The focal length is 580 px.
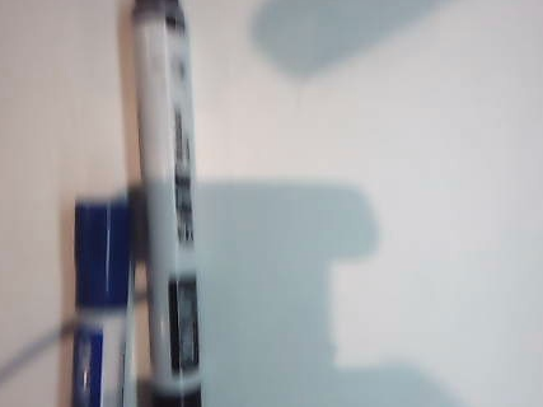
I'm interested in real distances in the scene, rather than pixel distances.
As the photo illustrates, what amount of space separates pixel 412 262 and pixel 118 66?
0.114m

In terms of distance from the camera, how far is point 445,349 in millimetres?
196

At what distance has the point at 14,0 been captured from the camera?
7.06 inches

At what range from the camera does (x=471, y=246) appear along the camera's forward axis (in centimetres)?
19.8

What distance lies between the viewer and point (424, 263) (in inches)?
7.70

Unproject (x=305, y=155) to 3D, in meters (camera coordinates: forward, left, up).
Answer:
(0.191, -0.011, 0.016)

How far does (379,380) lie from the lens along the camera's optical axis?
19.3 centimetres

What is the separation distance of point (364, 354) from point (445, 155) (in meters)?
0.073

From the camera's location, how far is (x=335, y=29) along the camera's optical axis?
0.631 ft

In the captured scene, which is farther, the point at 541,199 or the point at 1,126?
the point at 541,199

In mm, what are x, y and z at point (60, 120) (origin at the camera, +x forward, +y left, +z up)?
(180, 63, 25)

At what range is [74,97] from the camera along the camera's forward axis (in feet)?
0.594

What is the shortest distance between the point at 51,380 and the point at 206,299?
5.2cm

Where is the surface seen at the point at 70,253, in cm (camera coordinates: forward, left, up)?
(18.0, 6.1, -1.6)

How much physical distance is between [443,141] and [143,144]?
3.90 inches

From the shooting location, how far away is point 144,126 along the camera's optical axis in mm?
173

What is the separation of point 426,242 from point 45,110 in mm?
129

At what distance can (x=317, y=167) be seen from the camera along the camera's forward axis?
19.1 cm

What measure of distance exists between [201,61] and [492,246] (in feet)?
0.382
